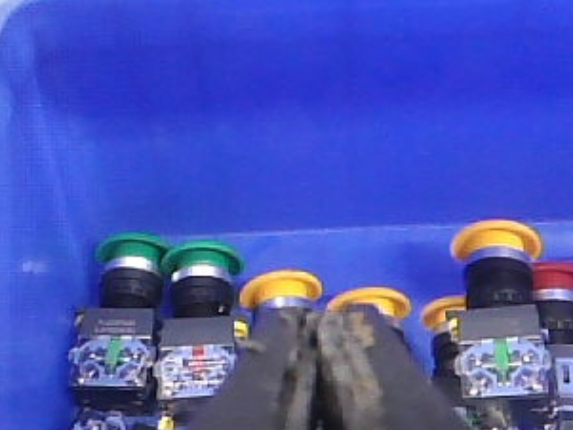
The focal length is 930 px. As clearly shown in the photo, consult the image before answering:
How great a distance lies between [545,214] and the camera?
0.462 m

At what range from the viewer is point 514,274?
38.2 centimetres

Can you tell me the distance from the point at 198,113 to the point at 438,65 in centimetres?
10.6

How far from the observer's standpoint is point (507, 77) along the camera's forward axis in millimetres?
390

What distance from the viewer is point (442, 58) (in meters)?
0.382

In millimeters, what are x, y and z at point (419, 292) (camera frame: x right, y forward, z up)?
(64, 449, -37)

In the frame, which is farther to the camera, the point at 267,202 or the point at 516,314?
the point at 267,202

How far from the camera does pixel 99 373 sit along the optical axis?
1.330ft

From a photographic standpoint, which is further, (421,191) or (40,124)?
(421,191)

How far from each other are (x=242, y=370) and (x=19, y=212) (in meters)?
0.285

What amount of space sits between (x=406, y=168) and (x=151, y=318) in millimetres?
135

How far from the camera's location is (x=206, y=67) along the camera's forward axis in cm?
38.8

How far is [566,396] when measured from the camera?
381 mm

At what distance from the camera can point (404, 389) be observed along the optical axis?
91 mm

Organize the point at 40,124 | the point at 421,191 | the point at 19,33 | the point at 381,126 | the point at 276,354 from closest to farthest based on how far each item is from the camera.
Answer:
the point at 276,354 → the point at 19,33 → the point at 40,124 → the point at 381,126 → the point at 421,191

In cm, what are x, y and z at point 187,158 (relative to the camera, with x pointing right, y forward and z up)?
(-4.6, 43.1, 2.6)

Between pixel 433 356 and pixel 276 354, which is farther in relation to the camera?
pixel 433 356

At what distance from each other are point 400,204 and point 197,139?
107 millimetres

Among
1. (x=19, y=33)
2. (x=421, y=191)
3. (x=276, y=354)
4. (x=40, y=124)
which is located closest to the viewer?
(x=276, y=354)

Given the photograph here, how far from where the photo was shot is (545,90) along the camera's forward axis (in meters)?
0.395

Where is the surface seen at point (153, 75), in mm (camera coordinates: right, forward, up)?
(-56, 390, 59)

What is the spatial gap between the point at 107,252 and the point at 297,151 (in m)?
0.101
